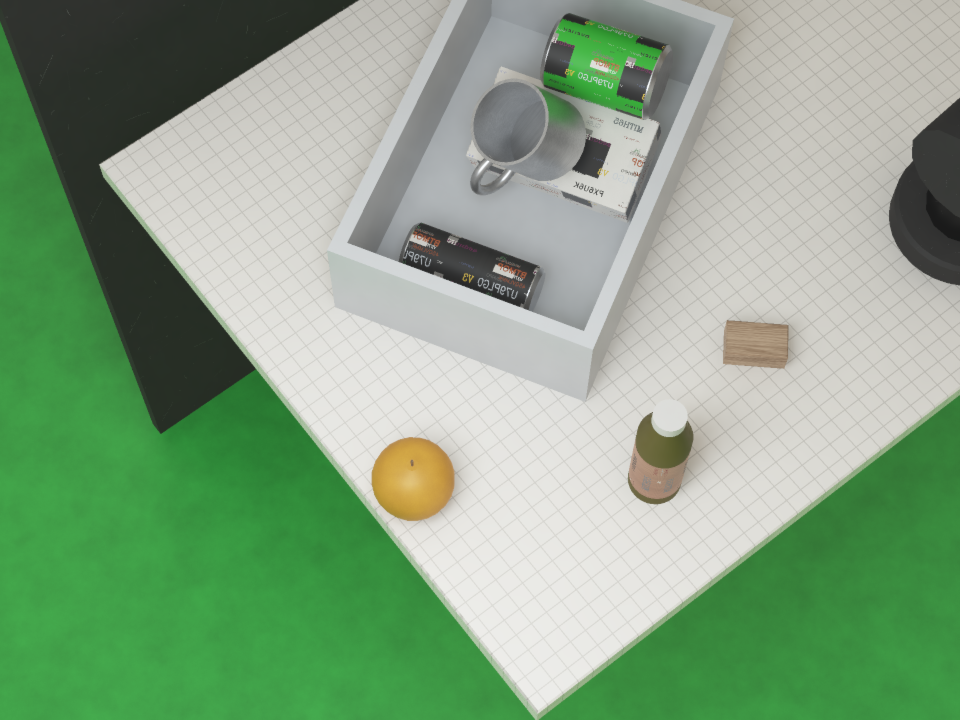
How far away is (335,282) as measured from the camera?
6.125 feet

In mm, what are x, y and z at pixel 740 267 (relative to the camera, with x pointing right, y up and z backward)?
(255, 90, -1940)

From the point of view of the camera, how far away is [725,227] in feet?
6.424

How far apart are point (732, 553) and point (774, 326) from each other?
8.84 inches

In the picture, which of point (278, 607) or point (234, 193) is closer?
point (234, 193)

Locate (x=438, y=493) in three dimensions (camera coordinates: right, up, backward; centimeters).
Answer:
(-3.7, -12.0, -178.3)

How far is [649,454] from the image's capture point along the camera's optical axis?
174.0 cm

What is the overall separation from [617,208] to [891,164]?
30.0cm

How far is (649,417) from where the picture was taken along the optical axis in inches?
68.44

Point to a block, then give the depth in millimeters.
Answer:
(755, 344), 1878 millimeters

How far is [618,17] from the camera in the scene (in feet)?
6.449

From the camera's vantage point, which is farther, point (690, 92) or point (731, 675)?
point (731, 675)

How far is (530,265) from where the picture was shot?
188.4cm

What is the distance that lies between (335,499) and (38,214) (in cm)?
64.6

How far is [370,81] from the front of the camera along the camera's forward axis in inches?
79.70

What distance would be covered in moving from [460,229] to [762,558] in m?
1.002

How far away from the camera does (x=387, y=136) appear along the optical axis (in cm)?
185.9

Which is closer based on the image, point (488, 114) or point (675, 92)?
point (488, 114)
